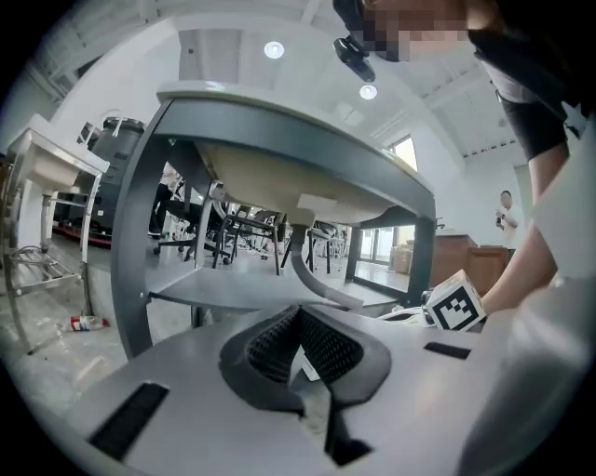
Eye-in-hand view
checking depth order, the spot at pixel x=378, y=259 or the spot at pixel x=393, y=182 nearer the camera? -> The spot at pixel x=393, y=182.
Which has the larger depth value, the spot at pixel x=304, y=231 or the spot at pixel x=231, y=210? -> The spot at pixel x=231, y=210.
depth of the spot at pixel x=398, y=263
A rough figure will do. Write numbers in words. -> Two thousand six hundred eighty-two millimetres.
Is the spot at pixel x=275, y=284 nearer to the point the photo was taken from than the spot at pixel x=312, y=289? True or false? -> False.
